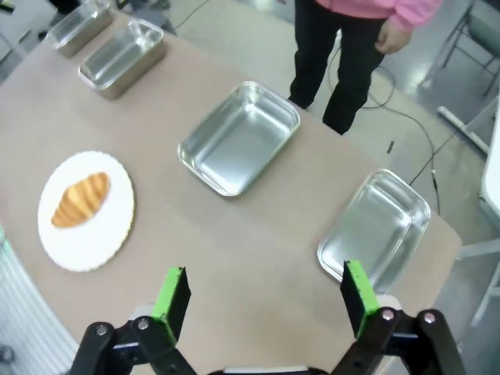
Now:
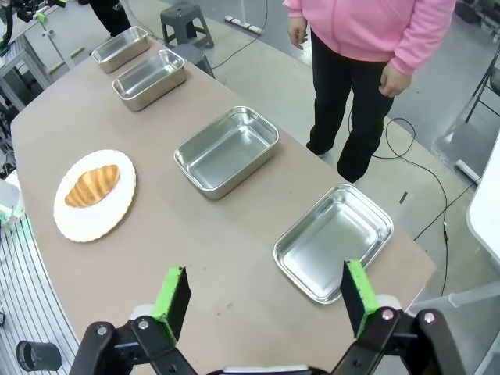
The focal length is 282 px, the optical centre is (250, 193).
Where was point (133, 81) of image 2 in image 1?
[103, 63]
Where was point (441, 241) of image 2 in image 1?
[431, 190]
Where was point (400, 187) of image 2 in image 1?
[386, 136]
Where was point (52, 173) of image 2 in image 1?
[27, 189]
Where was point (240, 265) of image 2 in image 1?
[276, 270]
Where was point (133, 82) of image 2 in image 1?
[102, 64]
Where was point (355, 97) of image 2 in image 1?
[342, 52]
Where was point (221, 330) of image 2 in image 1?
[268, 342]
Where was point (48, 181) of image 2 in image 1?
[24, 201]
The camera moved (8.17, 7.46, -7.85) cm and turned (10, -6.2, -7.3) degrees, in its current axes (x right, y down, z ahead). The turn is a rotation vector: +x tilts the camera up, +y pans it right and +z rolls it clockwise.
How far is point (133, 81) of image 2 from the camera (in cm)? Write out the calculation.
In image 1: (103, 63)
Lens distortion: too large to triangulate
Depth by eye: about 69.4 cm
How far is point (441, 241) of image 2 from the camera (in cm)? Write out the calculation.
In image 1: (431, 190)
Lens distortion: too large to triangulate
Depth by eye: about 130.3 cm
